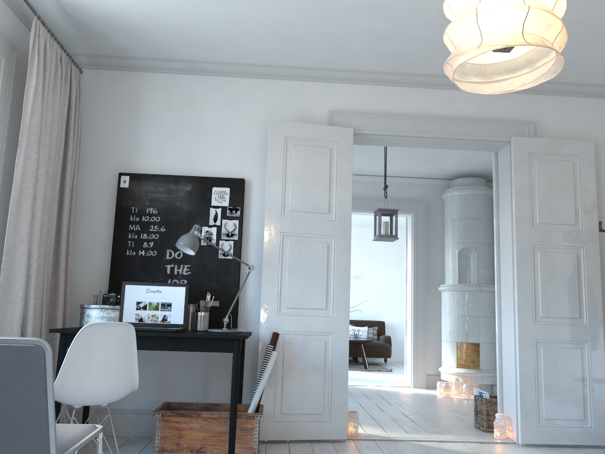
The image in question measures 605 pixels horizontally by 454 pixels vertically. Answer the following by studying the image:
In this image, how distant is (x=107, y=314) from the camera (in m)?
3.50

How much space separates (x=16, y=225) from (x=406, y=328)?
5.36 metres

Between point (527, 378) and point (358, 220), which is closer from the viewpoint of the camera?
point (527, 378)

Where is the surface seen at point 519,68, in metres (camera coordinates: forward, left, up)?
(1.64, -0.68, 0.53)

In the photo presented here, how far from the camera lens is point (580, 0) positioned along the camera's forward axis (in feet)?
10.3

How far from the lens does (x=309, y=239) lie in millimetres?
3908

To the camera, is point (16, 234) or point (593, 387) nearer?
point (16, 234)

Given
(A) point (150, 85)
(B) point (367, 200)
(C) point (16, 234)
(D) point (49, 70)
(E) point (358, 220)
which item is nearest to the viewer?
(C) point (16, 234)

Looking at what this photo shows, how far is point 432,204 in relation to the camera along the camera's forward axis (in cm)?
727

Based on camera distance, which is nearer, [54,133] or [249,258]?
[54,133]

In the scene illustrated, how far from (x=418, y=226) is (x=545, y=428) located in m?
3.67

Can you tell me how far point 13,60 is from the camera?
3352 mm

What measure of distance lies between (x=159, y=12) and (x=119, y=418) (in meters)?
2.81

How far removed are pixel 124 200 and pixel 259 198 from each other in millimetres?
1009

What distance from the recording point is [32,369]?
151cm

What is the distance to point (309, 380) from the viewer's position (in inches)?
148

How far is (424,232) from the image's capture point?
7.14 m

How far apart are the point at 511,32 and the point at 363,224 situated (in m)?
9.66

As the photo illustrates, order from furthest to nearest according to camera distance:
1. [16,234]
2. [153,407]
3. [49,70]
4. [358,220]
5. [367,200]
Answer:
1. [358,220]
2. [367,200]
3. [153,407]
4. [49,70]
5. [16,234]

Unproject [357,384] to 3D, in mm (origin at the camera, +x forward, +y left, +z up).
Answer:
(6912, -729, -1951)

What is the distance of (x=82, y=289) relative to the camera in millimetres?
3873

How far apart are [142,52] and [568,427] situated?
13.9 ft

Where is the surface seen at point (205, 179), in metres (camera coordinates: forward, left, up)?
(3.99, 0.74, 0.44)
